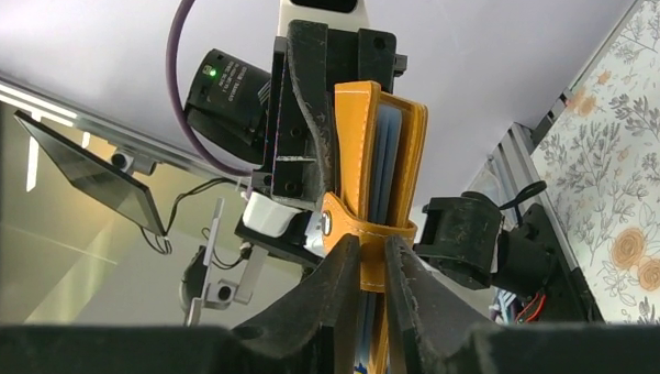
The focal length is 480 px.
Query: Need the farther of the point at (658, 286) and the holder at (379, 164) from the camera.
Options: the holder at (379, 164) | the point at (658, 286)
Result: the point at (658, 286)
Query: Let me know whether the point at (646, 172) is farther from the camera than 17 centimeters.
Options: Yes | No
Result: Yes
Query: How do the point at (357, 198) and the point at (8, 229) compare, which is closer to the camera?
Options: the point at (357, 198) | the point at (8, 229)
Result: the point at (357, 198)
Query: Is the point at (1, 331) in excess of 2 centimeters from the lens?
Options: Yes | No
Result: Yes
